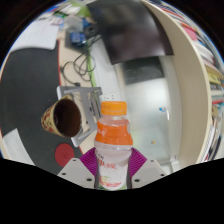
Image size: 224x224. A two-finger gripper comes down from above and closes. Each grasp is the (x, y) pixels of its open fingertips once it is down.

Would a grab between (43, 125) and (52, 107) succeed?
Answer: No

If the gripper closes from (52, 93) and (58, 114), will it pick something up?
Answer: Yes

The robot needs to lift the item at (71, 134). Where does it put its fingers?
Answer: [[38, 112], [56, 118]]

